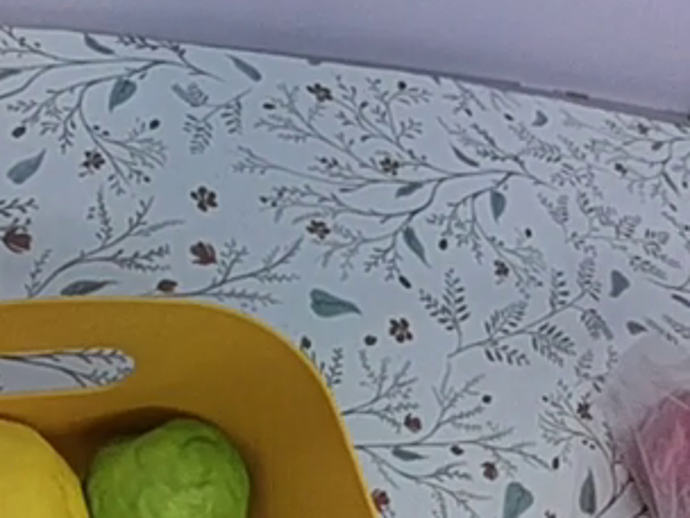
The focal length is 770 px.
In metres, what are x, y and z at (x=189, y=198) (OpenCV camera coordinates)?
(-0.093, -0.036, 0.455)

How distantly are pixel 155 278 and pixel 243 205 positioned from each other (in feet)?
0.266

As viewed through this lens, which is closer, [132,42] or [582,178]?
[132,42]

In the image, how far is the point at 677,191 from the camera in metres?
0.702

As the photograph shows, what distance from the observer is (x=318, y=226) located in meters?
0.484

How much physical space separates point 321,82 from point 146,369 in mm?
319

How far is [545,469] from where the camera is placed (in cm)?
45.6

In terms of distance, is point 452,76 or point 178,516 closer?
point 178,516

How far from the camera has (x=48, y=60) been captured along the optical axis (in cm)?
46.7

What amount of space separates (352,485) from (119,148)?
273 mm

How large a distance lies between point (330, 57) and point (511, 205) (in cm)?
18.6

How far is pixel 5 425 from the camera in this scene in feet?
0.904

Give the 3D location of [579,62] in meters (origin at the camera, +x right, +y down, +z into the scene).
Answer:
(0.228, -0.187, 0.707)

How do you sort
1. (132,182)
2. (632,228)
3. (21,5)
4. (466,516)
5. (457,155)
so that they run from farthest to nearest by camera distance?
(632,228) → (457,155) → (21,5) → (132,182) → (466,516)

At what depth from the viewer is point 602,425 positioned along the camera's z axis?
0.496 m

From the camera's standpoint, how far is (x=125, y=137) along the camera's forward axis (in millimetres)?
460

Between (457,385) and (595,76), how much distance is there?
41.5cm

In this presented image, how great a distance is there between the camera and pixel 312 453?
0.290 meters

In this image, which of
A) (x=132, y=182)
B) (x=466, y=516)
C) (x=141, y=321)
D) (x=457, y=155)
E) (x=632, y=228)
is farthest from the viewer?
(x=632, y=228)

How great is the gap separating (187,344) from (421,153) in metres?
0.316

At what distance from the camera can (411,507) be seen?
40.3cm

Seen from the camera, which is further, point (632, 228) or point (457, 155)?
point (632, 228)

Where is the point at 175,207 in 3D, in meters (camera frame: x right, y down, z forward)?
(-0.099, -0.030, 0.447)
